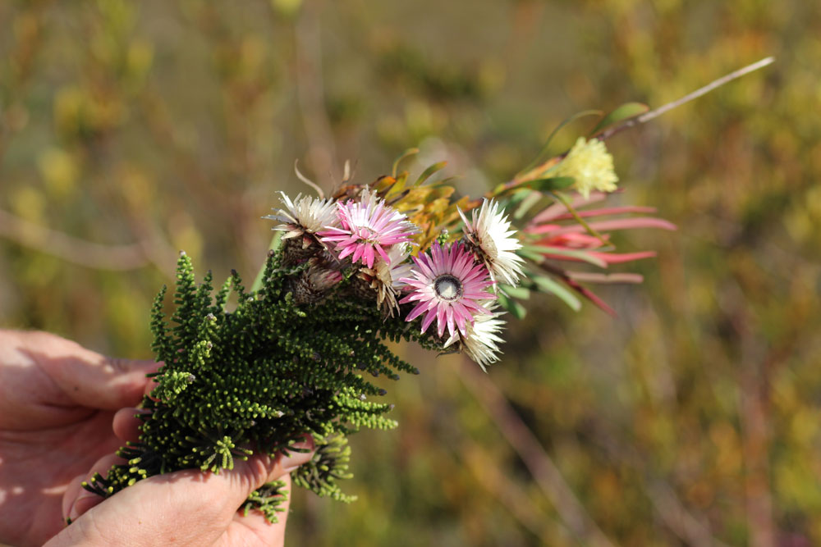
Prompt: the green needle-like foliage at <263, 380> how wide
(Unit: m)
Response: 0.117

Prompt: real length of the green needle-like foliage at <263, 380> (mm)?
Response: 164

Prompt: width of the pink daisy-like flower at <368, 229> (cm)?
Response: 4.0

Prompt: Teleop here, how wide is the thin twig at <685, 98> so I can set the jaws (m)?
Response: 0.003

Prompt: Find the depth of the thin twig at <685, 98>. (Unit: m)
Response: 0.361

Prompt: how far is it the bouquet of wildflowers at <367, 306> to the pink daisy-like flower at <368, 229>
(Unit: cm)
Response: 3.5

